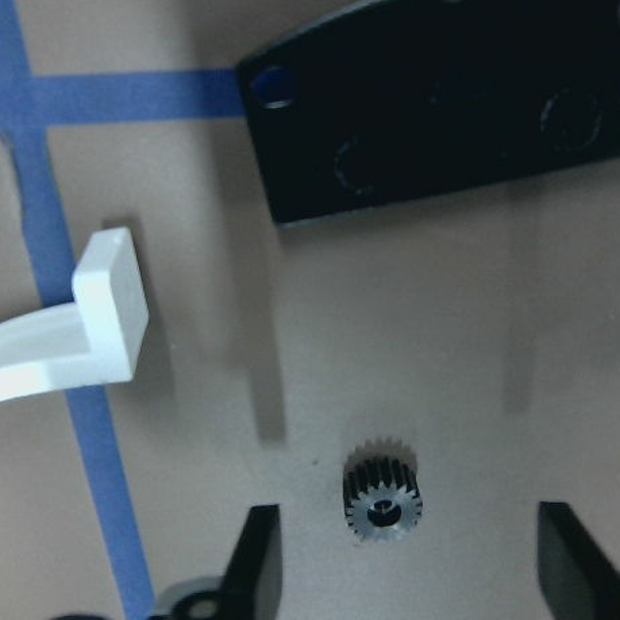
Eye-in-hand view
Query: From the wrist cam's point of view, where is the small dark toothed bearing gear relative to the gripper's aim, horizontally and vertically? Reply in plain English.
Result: For the TCP to aim directly at the small dark toothed bearing gear, the required in-plane correction is 0.3 in to the left and 0.3 in up.
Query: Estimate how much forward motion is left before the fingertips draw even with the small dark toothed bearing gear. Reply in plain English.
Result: Measured along the approach axis, the fingertips are short of the small dark toothed bearing gear by 0.3 in.
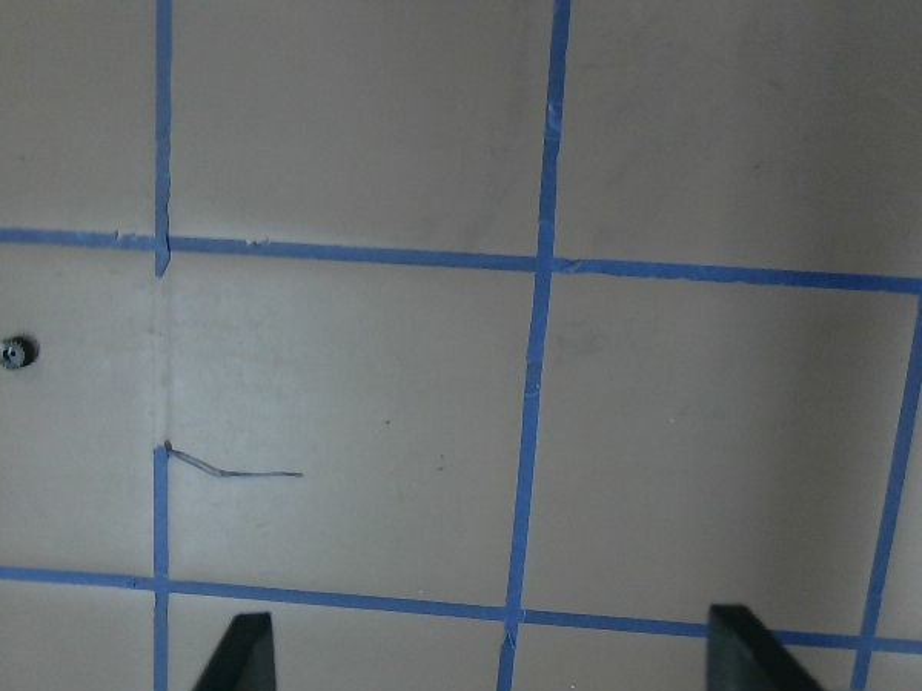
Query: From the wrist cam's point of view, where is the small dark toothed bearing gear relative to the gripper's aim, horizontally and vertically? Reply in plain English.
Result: For the TCP to aim directly at the small dark toothed bearing gear, the required in-plane correction is 11.5 in to the left and 1.3 in up.
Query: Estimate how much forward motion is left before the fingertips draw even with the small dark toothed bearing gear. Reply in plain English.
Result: Measured along the approach axis, the fingertips are short of the small dark toothed bearing gear by 12.7 in.
